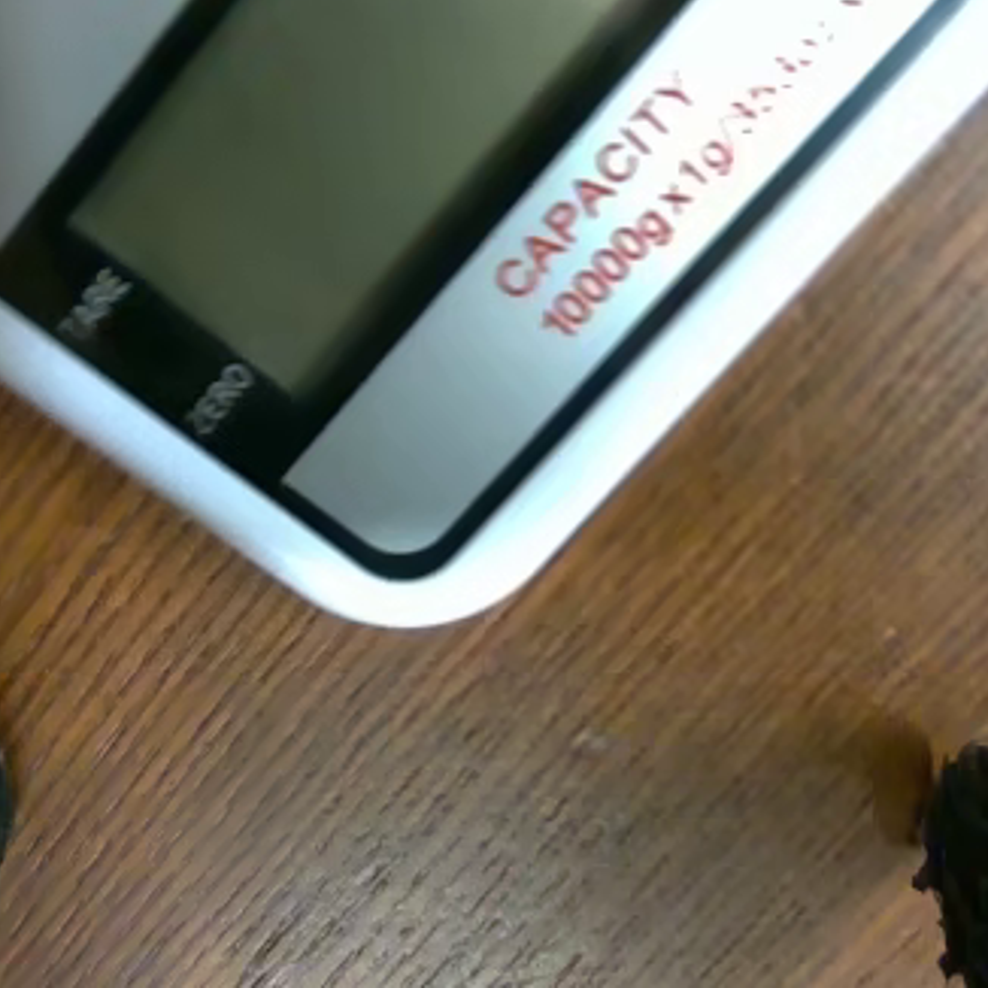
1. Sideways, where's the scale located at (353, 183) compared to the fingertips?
0.8 centimetres to the left
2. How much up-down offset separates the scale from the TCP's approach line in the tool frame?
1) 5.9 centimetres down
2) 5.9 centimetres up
2
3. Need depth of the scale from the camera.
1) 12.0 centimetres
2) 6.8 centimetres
2
